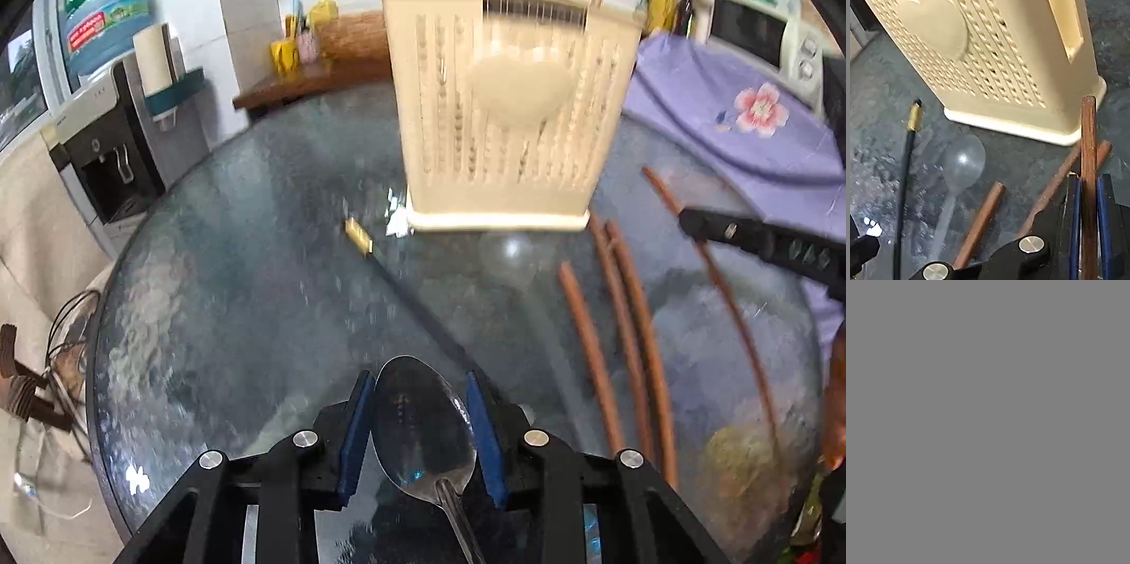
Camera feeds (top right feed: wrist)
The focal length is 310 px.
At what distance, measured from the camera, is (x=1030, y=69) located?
0.16 meters

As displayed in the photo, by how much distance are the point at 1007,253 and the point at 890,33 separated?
18.5cm

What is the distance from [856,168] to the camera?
0.972 feet

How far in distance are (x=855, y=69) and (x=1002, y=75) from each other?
0.37 m

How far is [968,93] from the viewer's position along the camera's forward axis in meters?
0.22

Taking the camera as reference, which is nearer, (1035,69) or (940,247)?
(1035,69)

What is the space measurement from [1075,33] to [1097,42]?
0.10m

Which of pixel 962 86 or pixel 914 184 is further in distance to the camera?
pixel 914 184

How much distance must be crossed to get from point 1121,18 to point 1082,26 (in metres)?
0.13

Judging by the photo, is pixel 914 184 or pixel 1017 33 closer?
pixel 1017 33

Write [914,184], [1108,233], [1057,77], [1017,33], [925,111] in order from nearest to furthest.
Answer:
[1108,233], [1017,33], [1057,77], [914,184], [925,111]

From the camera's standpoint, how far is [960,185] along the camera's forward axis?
22.2cm

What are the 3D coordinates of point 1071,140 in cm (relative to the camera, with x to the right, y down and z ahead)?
(5.2, 0.0, 19.7)

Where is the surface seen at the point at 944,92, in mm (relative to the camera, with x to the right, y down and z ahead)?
(-36, -36, 243)

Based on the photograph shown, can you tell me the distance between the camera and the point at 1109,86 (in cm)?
21.5

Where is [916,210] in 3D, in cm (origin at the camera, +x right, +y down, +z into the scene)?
(-5.7, 5.2, 22.7)

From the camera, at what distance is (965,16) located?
148mm

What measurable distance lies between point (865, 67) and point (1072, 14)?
380mm

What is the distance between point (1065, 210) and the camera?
0.09m

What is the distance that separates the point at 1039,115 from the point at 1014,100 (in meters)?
0.02

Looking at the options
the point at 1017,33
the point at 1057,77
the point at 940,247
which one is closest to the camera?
the point at 1017,33

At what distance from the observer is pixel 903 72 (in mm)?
375

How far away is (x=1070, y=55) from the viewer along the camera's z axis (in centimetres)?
16.7
